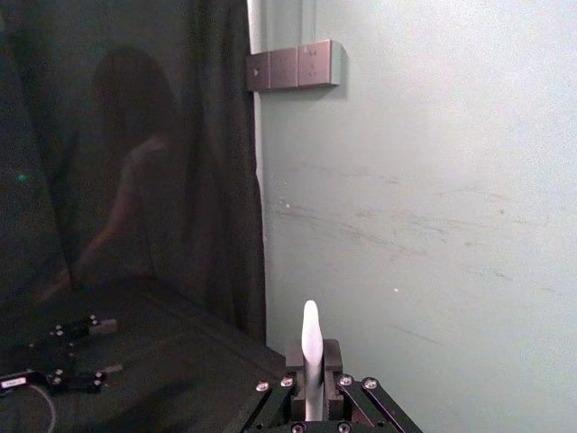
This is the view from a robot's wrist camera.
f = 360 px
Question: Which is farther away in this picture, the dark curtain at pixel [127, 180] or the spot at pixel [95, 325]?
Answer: dark curtain at pixel [127, 180]

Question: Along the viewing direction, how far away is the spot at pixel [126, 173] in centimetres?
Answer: 86.8

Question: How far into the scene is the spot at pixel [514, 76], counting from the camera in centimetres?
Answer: 56.7

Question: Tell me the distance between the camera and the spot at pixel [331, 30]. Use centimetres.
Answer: 76.8

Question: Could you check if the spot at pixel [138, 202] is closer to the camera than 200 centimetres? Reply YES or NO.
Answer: YES

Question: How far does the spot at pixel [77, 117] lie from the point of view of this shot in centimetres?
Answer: 77.5

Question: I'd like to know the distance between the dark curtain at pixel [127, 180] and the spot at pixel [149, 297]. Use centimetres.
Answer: 28.9

